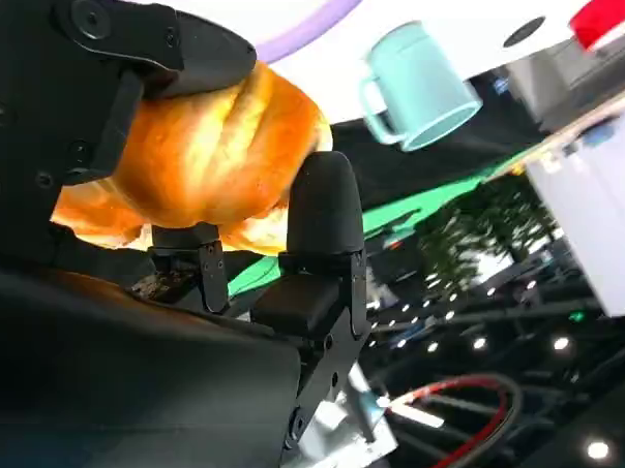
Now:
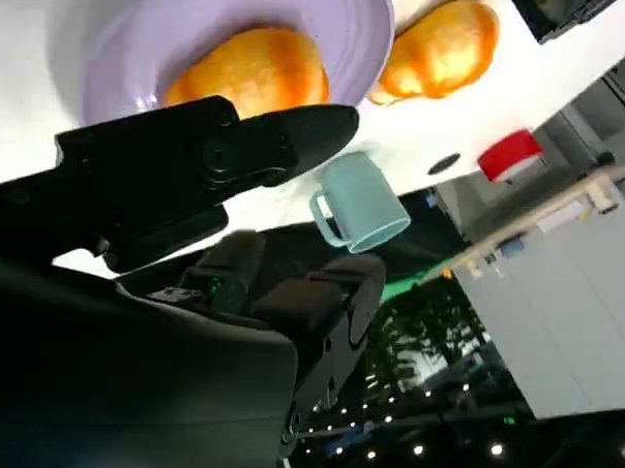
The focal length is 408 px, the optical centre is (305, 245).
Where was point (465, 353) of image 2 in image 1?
[533, 252]
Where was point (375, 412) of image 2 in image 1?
[436, 309]
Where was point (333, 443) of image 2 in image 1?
[396, 337]
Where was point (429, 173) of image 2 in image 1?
[505, 45]
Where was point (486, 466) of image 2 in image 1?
[548, 359]
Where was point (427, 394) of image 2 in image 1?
[490, 292]
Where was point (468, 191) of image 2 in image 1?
[547, 70]
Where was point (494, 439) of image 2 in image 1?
[558, 334]
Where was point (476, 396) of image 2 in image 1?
[543, 292]
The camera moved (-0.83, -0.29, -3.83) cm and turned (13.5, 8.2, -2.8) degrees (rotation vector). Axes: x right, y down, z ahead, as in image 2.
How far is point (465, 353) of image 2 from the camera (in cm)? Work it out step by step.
Same point in image 1: (533, 252)
Lens distortion: small
Without the rotation = (533, 252) rotated by (-13.5, -8.2, 2.8) degrees = (465, 356)
Disparity in y = 356 − 353 = 3 px, too small to triangulate
Depth by eye ≈ 396.9 cm
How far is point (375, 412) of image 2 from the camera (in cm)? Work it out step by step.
Same point in image 1: (436, 309)
Lens distortion: small
Without the rotation = (436, 309) rotated by (-13.5, -8.2, 2.8) degrees = (375, 414)
Disparity in y = 414 − 412 = 2 px, too small to triangulate
Depth by eye ≈ 423.7 cm
